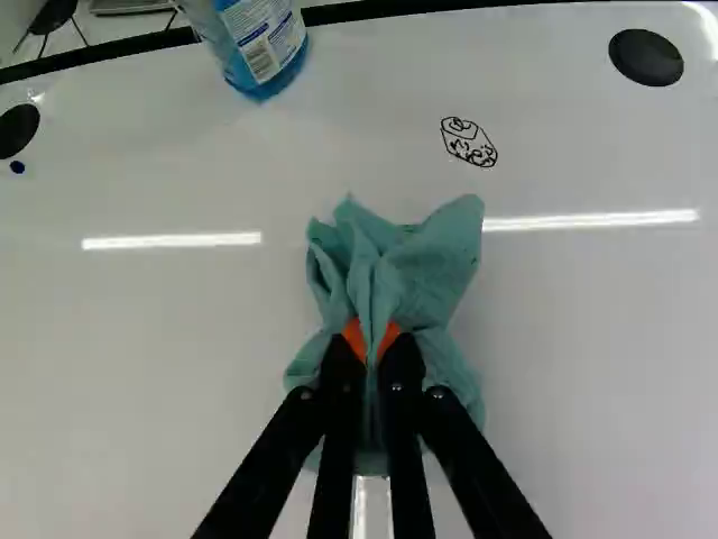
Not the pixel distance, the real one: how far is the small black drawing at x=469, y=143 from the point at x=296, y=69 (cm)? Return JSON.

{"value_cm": 22.7}

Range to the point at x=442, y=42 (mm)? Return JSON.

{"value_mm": 326}

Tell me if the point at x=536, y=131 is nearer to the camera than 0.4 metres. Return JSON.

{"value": true}

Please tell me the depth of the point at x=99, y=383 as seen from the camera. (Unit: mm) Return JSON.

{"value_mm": 260}

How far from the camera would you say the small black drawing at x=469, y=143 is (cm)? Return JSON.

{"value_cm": 29.3}

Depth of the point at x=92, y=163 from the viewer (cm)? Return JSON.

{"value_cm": 32.0}

